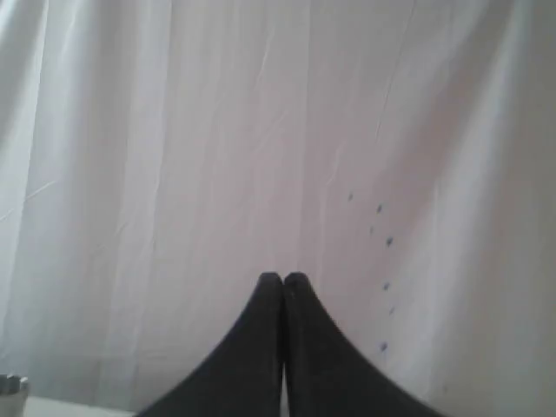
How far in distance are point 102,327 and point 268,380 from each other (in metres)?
0.711

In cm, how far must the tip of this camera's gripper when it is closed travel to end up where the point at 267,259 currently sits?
55.2

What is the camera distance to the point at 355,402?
0.202 ft

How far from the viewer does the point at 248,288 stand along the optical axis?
26.37 inches

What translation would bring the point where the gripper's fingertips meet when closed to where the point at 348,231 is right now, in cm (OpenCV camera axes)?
(10.9, 3.3, 53.6)

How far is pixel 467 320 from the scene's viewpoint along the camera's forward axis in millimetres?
647

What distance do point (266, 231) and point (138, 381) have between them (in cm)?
31.8

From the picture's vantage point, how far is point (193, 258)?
0.677m

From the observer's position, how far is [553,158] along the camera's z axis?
0.634m

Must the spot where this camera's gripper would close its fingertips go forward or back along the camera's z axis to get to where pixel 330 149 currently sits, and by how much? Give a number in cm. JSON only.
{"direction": "forward", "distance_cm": 53.8}

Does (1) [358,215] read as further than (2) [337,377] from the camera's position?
Yes

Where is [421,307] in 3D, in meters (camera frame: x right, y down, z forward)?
(0.220, 0.178, 0.651)

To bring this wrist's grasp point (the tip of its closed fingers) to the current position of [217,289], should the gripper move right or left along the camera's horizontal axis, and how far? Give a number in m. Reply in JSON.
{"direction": "left", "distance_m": 0.094}

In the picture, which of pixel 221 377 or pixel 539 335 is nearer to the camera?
pixel 221 377

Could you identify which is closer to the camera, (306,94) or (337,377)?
(337,377)

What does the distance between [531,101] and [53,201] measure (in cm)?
75.0

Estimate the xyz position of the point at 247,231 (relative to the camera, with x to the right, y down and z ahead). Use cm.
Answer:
(-4.6, 6.6, 66.8)

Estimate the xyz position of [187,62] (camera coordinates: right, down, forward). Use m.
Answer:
(-0.141, -0.199, 0.677)

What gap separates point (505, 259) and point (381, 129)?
264 mm

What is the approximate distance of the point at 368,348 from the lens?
656 millimetres

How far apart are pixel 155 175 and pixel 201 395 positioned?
25.41 inches

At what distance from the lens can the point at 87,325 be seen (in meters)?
0.696

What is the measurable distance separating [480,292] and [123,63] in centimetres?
65.3

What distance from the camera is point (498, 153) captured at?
2.069 ft

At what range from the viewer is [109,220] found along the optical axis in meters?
0.688
